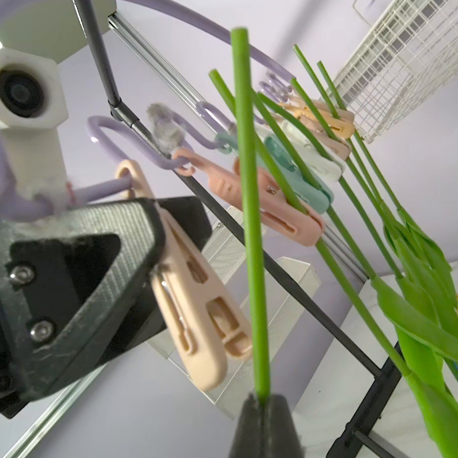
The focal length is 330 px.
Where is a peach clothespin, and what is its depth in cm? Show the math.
Position in the image: (206, 322)
Endpoints: (160, 218), (227, 366)
Size in pixels = sqrt((227 - 160)^2 + (366 - 218)^2) = 162 px
Actual size: about 4.5 cm
Distance = focal length * actual size / size in pixels = 330 * 4.5 / 162 = 9.2 cm
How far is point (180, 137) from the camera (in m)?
0.16
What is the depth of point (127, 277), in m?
0.10
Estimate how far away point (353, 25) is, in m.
0.49
